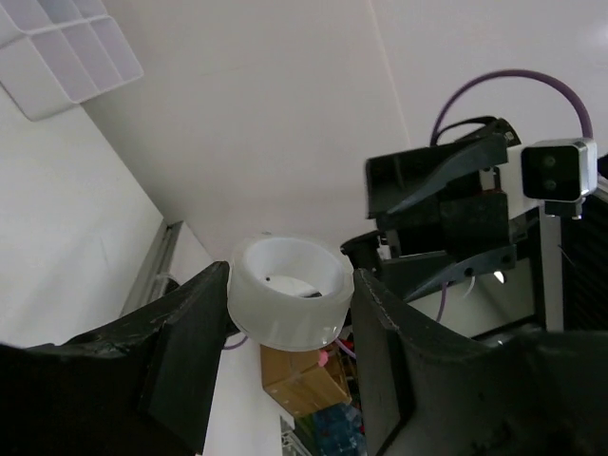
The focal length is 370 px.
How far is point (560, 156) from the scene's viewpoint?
0.868 feet

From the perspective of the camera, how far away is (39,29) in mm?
488

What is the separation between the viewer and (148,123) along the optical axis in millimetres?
740

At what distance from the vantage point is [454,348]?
0.223 feet

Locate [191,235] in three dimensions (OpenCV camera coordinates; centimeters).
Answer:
(-26.3, 0.9, 87.0)

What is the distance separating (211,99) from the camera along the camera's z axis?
2.388 ft

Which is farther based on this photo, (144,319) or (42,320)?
(42,320)

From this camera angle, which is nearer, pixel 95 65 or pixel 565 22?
pixel 95 65

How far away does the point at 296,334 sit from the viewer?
0.131m

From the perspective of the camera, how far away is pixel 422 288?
25.1 centimetres

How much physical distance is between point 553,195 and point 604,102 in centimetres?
72.0

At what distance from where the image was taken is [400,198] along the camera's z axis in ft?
0.774

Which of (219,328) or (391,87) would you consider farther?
(391,87)

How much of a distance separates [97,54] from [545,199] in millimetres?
631

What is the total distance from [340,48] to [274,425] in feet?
2.805

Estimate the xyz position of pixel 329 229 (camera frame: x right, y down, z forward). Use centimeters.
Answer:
(6.1, -0.5, 91.0)

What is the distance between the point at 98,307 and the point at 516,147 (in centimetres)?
52.4
